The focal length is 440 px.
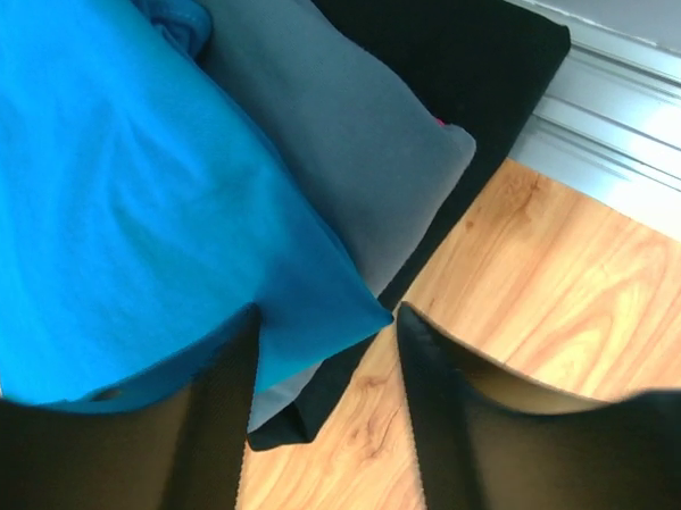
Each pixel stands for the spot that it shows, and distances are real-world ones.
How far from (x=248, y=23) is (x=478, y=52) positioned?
102 millimetres

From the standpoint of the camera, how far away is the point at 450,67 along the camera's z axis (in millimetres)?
198

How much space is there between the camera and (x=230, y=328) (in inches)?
4.75

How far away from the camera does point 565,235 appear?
0.20m

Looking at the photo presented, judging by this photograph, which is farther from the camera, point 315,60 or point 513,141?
point 513,141

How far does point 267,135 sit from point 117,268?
7.1 centimetres

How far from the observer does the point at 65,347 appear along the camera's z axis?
17.2 cm

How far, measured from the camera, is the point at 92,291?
0.521 ft

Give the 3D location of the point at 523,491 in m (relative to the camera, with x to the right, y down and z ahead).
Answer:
(0.025, 0.033, 0.061)

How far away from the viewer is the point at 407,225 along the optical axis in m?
0.15

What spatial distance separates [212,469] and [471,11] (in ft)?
0.66

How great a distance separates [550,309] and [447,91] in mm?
110

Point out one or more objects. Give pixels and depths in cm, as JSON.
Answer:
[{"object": "slate-grey shirt", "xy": [349, 136], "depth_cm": 14.1}, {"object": "teal-blue shirt", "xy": [122, 216], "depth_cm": 14.7}, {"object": "black shirt", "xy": [463, 46], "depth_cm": 19.5}]

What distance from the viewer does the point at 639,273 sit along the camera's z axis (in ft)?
0.61

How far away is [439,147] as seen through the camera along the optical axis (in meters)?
0.14

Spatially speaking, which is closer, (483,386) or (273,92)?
(483,386)

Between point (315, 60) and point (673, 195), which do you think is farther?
point (673, 195)

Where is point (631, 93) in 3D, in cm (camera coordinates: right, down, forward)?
(12.2, -6.8, 18.5)
